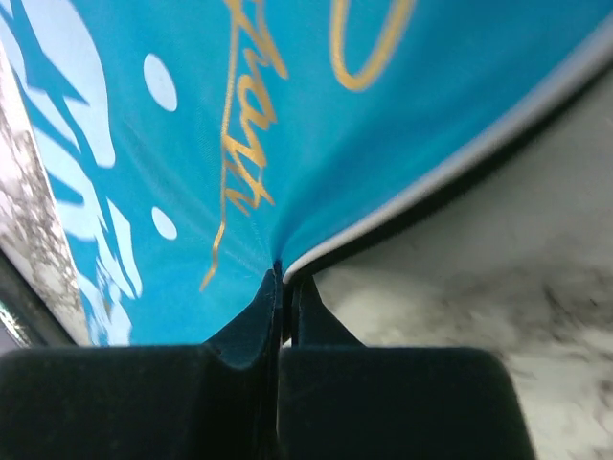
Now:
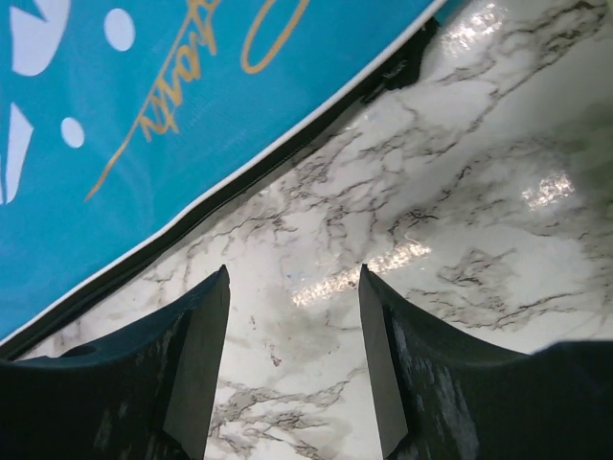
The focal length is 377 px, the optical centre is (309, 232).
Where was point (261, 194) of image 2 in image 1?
[470, 315]
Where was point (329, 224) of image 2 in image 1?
[608, 390]
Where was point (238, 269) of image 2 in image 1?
hidden
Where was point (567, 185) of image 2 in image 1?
out of view
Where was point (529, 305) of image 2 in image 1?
out of view
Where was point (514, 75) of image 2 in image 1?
out of view
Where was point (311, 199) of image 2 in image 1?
[576, 348]
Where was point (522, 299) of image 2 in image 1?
out of view
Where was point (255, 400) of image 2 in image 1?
out of view
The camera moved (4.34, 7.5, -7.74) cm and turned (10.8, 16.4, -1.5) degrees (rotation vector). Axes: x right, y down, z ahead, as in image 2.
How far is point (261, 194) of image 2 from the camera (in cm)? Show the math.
Match in image 1: (470, 315)
Lens distortion: small
With the camera's turn undone = (470, 315) rotated by (-10.8, -16.4, 1.5) degrees = (356, 387)
Disparity in y = 387 − 194 = 193 px
Pixels from centre = 387 − 232 = 155 px
Depth = (focal length × move down − pixels from centre × move ahead) ÷ disparity = (377 × 7.5 − 155 × (-7.74)) ÷ 193 = (2827.5 − (-1199.7)) ÷ 193 = 4027.2 ÷ 193 = 20.9 cm
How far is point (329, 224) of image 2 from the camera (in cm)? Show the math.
Match in image 1: (608, 390)
Lens distortion: small
With the camera's turn undone = (608, 390) rotated by (-10.8, -16.4, 1.5) degrees = (475, 453)
Disparity in y = 453 − 224 = 229 px
Pixels from centre = 453 − 232 = 221 px
Depth = (focal length × move down − pixels from centre × move ahead) ÷ disparity = (377 × 7.5 − 221 × (-7.74)) ÷ 229 = (2827.5 − (-1710.54)) ÷ 229 = 4538.04 ÷ 229 = 19.8 cm
